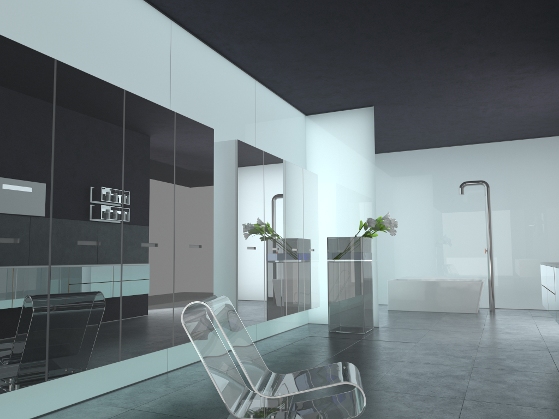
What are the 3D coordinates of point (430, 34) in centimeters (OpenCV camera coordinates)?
(178, -219, 571)

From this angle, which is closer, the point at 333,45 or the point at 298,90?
the point at 333,45

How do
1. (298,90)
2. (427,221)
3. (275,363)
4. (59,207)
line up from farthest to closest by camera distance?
(427,221)
(298,90)
(275,363)
(59,207)

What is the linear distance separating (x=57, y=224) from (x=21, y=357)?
35.1 inches

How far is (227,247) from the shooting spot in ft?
18.6

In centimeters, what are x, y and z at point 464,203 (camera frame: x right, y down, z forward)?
(431, -38, 1125)

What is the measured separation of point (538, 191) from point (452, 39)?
20.3 ft

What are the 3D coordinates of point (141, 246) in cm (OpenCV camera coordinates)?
(-117, 23, 412)

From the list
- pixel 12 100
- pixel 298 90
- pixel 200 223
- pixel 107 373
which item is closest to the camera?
pixel 12 100

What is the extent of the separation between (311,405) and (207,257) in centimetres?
197

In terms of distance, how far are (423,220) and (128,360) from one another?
872cm

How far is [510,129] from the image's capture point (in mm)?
9985

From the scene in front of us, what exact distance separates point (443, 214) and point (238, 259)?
23.9 feet

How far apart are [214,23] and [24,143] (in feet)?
9.80

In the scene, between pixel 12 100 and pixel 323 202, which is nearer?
pixel 12 100

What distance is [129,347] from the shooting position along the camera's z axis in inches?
155

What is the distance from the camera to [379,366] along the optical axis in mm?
5175

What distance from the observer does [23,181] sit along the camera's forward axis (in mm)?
3125

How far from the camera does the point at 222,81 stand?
6243 millimetres

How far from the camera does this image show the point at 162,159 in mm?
4430

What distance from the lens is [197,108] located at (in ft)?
18.7

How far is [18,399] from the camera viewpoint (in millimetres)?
3465

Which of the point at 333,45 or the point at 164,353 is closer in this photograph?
the point at 164,353
